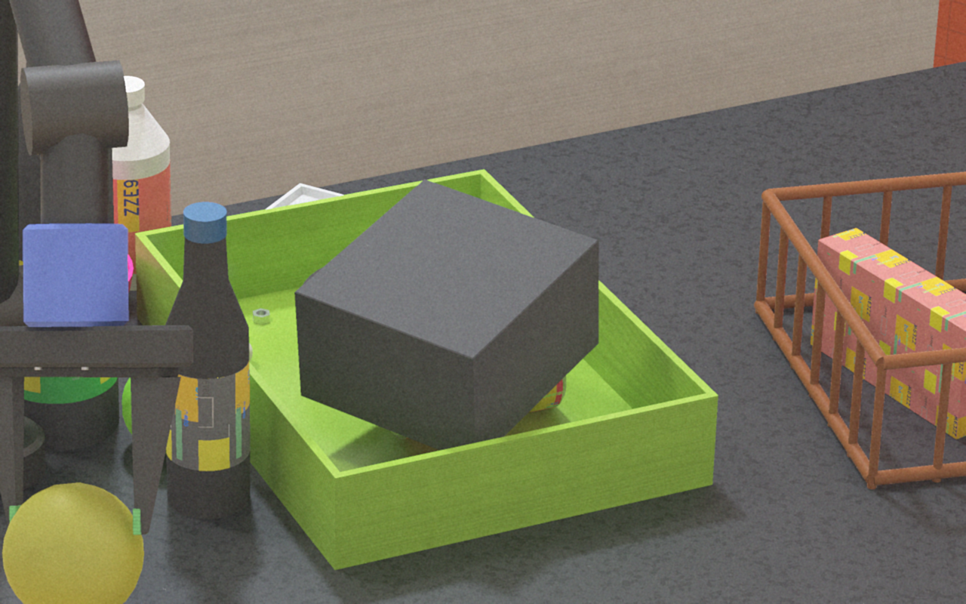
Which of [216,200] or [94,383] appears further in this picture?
[216,200]

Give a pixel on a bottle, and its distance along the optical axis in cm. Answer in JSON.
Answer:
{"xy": [211, 380], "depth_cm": 252.5}

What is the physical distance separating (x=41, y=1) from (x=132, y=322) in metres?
0.69

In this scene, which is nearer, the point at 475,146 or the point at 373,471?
the point at 373,471

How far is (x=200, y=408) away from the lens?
99.83 inches

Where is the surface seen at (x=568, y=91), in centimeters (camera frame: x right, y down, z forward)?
(8.2, -20.1, 344.6)

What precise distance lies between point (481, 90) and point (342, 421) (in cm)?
76.4

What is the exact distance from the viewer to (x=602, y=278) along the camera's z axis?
2918 mm

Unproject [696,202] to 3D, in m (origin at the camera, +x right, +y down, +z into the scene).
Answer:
(0.181, -0.084, 3.044)

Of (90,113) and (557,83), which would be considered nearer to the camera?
(90,113)

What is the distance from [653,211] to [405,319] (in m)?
0.52

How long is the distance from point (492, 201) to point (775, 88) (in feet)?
2.38

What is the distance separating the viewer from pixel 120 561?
212.3cm

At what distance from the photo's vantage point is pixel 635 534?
8.447ft

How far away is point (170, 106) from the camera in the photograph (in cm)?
325.3

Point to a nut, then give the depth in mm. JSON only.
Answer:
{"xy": [261, 316], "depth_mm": 2827}

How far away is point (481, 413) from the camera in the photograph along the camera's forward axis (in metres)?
2.55

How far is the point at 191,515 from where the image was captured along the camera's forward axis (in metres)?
2.58

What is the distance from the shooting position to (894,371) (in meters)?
2.75
